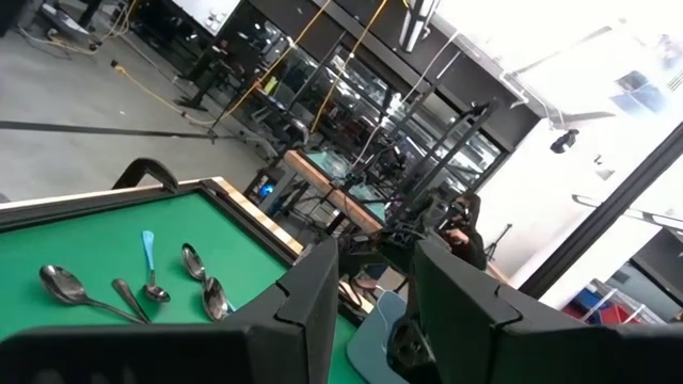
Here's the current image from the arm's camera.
Calculate the tool-frame translation, excluding approach, that aligns the gripper with the dark spoon seen at (60, 282). A rough figure will do. Tell me briefly. -> About 31 cm left and 16 cm down.
where's the teal-handled spoon seen at (155, 292) from the tool tip, lateral vertical and depth
A rough figure will do. Use a full sentence. -> The move is 26 cm left, 22 cm down and 28 cm forward.
distance camera the dark spoon seen at (60, 282)
A rough figure will do. Tell me briefly. -> Its depth is about 36 cm.
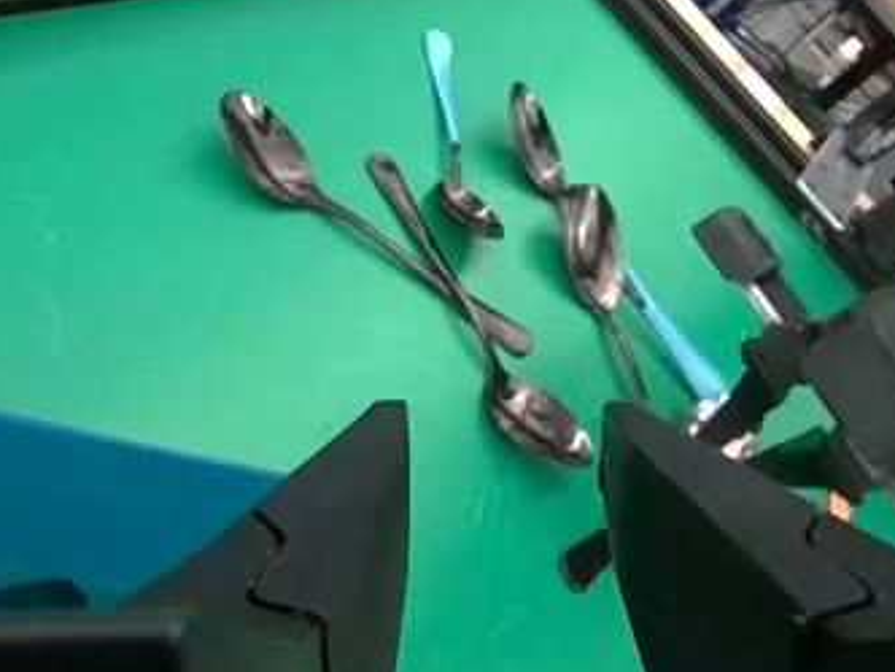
distance camera the dark grey spoon seen at (589, 214)
A rough figure will do. Tell me briefly. -> Its depth is about 45 cm.
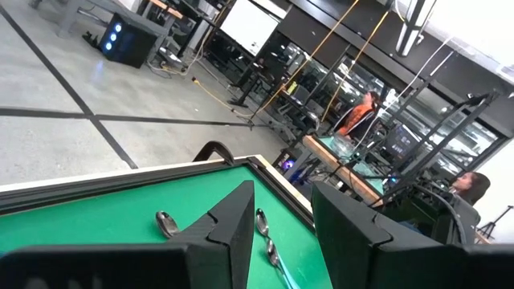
distance camera the spoon seen at (166, 224)
A rough figure will do. Tell me briefly. -> Its depth is about 42 cm.
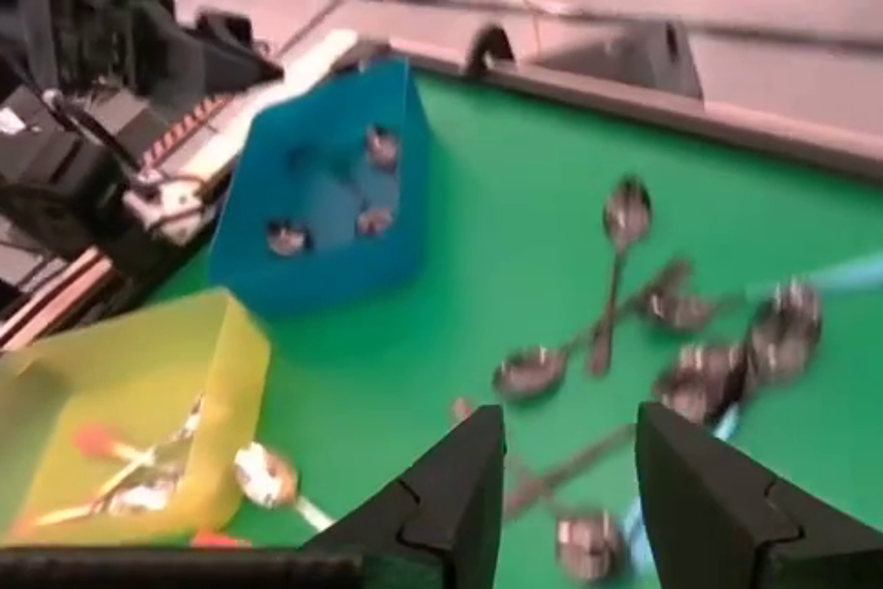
distance camera the shiny spoon seen at (267, 475)
A rough figure will do. Tell me briefly. -> Its depth is about 44 cm.
